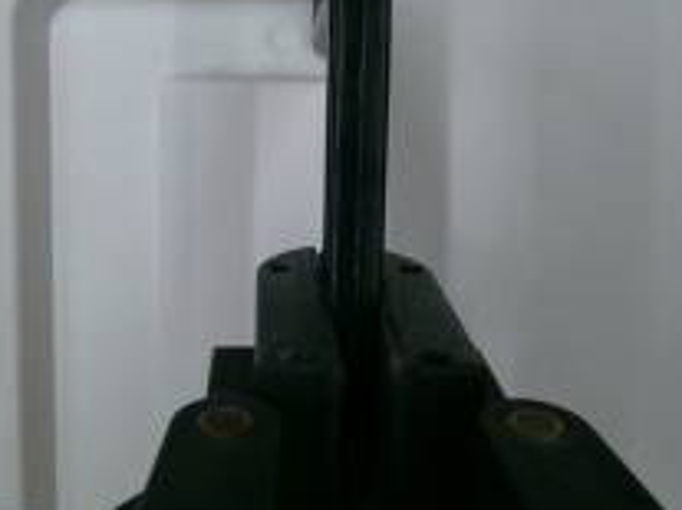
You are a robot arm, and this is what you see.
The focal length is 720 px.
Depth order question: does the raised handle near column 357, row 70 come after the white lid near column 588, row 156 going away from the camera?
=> Nope
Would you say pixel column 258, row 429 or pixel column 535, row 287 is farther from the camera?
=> Pixel column 535, row 287
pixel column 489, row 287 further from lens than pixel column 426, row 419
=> Yep
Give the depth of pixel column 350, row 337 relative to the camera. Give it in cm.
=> Around 9.2 centimeters
